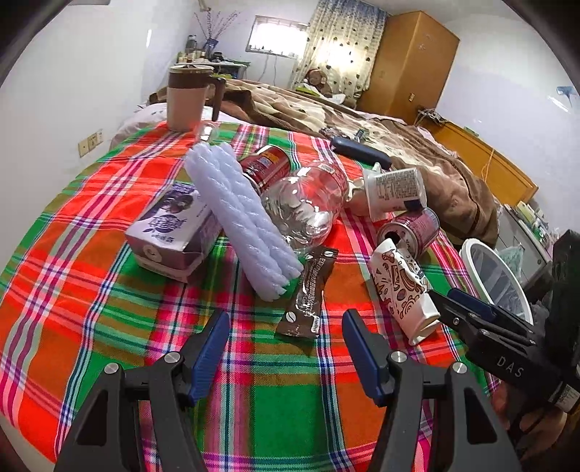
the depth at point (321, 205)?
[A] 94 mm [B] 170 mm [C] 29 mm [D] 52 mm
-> B
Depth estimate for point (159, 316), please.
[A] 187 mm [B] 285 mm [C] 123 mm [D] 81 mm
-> C
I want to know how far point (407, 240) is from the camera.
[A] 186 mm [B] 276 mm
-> A
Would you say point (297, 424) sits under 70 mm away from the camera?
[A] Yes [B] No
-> B
